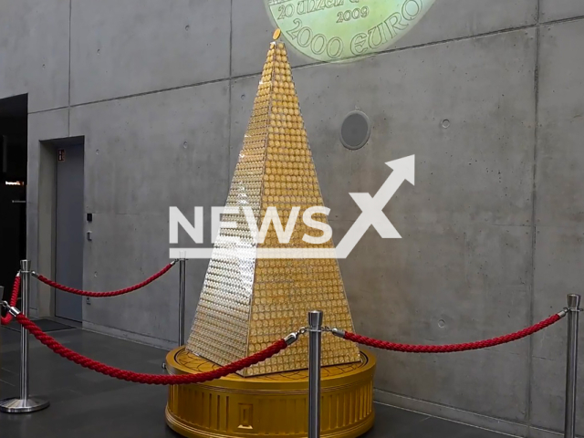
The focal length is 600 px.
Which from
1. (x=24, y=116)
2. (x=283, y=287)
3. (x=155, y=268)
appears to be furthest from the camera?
(x=24, y=116)

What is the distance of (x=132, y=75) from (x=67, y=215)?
2492 mm

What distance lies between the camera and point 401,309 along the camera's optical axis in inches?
186

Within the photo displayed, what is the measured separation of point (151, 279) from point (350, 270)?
5.65 feet

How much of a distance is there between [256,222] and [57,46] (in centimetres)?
556

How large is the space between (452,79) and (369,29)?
0.91 m

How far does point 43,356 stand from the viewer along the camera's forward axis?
20.1ft

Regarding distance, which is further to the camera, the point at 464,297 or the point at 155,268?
the point at 155,268

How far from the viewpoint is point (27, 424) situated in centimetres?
415

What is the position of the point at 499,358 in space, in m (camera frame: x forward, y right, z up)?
(4.21, 1.46, -0.98)

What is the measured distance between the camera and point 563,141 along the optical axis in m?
3.90

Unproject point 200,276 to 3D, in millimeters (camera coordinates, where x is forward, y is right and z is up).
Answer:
(6184, -947, -599)

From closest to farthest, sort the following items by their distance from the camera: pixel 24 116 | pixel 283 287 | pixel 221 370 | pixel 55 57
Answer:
1. pixel 221 370
2. pixel 283 287
3. pixel 55 57
4. pixel 24 116

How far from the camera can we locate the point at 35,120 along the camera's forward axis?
27.6ft

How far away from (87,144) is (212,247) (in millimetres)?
2600

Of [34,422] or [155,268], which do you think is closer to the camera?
[34,422]

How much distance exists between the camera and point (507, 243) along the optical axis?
164 inches

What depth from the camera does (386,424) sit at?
4.27 metres

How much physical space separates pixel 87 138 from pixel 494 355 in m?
5.62

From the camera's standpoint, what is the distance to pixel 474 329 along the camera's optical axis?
4.33 metres

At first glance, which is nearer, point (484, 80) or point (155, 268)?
point (484, 80)

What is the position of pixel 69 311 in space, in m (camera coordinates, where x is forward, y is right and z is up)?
(8.36, -3.10, -1.29)

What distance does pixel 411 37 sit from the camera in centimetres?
467
